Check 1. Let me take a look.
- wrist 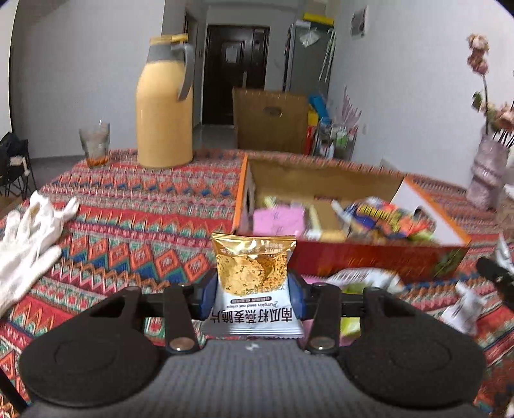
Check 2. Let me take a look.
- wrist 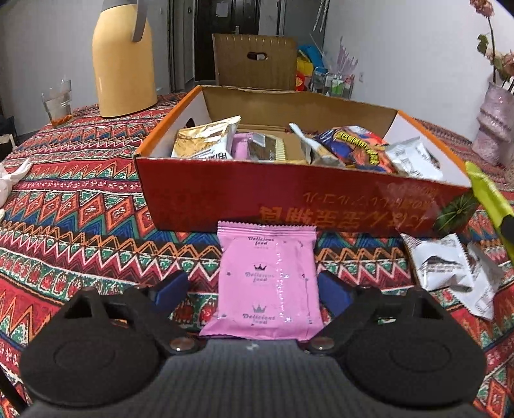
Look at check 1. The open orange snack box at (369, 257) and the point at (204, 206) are 27 centimetres apart.
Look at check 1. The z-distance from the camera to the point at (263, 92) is 108 centimetres.
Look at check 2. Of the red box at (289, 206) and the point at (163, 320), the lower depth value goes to the point at (163, 320).
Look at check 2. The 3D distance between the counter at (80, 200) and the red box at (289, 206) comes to 22 centimetres.
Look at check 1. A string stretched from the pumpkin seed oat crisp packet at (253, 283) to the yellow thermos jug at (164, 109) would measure 46 centimetres.
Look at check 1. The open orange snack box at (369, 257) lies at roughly 23 centimetres from the camera.
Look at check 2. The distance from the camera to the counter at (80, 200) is 22 centimetres.
